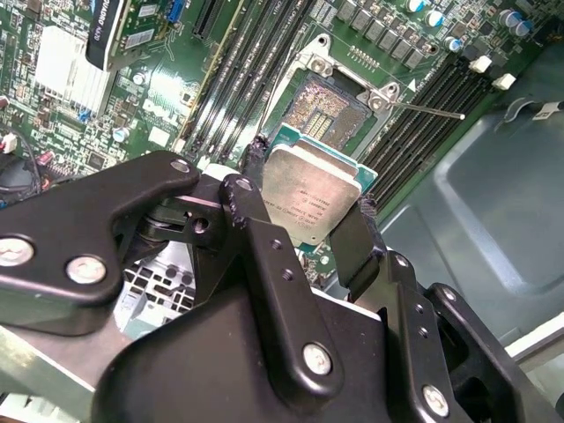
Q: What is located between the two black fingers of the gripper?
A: A square processor with a silver metal lid is between the two black gripper fingers.
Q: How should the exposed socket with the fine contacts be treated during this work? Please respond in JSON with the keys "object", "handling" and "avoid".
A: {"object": "exposed socket", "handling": "keep it clean and lower parts into it gently and level", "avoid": "touching or scraping the fine contacts"}
Q: Which one's nearer, the cpu seen at column 313, row 196 or the spot at pixel column 327, row 70?
A: The cpu seen at column 313, row 196.
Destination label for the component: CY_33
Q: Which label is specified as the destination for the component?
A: CY_33
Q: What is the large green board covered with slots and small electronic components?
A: It is a computer motherboard.
